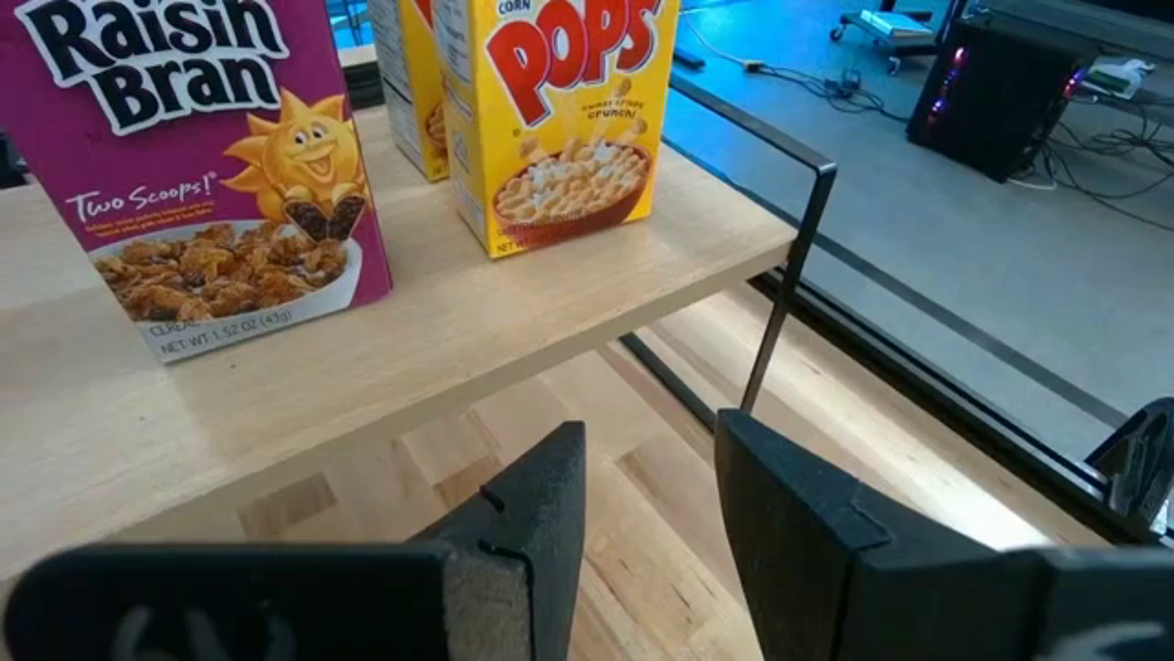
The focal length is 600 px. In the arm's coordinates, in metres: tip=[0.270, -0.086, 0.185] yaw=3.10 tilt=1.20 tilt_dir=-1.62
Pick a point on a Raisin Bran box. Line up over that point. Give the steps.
Raisin Bran box: pixel (177, 122)
Where the gripper would land: (633, 577)
Gap right in the picture ≈ -0.115 m
Gap up in the picture ≈ 0.073 m
Picture right, in the arm's axes = (cos(yaw), sin(yaw)) = (cos(3.10), sin(3.10)) = (-0.999, 0.042)
Picture up, in the arm's axes = (-sin(yaw), cos(yaw)) = (-0.042, -0.999)
Move = gap right · picture right + gap up · picture up = -0.115 · (-0.999, 0.042) + 0.073 · (-0.042, -0.999) = (0.112, -0.078) m
New position = tip + move = (0.270, -0.086) + (0.112, -0.078) = (0.382, -0.164) m
Distance to move = √(0.112² + (-0.078)²) = 0.136 m
Lined up to begin with (within 0.02 m)? 0.136 ≥ 0.02, so no
